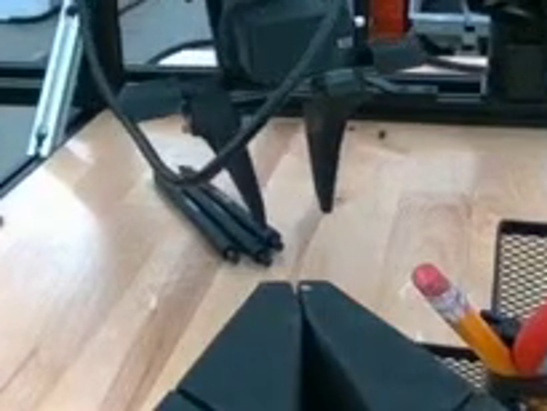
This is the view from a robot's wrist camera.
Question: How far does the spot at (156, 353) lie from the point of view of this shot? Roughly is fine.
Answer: 44 centimeters, roughly.

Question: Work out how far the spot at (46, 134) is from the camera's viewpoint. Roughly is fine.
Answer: Roughly 69 centimeters.

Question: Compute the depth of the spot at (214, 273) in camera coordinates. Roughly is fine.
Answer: 51 centimeters from the camera.

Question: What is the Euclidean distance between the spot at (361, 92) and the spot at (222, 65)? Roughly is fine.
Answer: About 8 centimeters, straight-line.

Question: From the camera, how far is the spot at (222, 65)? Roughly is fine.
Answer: 49 centimeters or so.

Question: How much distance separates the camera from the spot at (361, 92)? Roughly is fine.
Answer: Depth: 51 centimeters.

